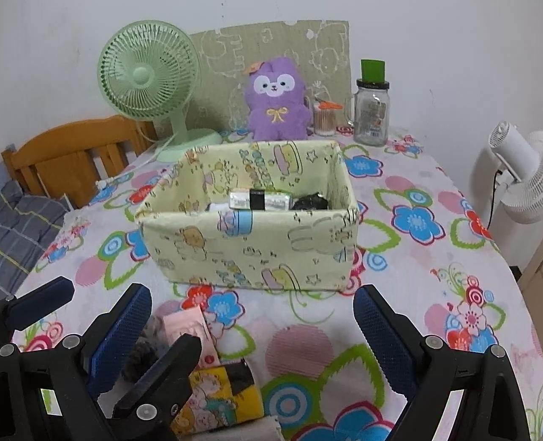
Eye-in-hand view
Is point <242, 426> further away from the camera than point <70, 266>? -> nope
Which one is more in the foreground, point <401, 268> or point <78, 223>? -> Point <401, 268>, I think.
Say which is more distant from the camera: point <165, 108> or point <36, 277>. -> Point <165, 108>.
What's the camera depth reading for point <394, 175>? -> Approximately 0.417 meters.
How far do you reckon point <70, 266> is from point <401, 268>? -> That's roughly 0.443 meters.
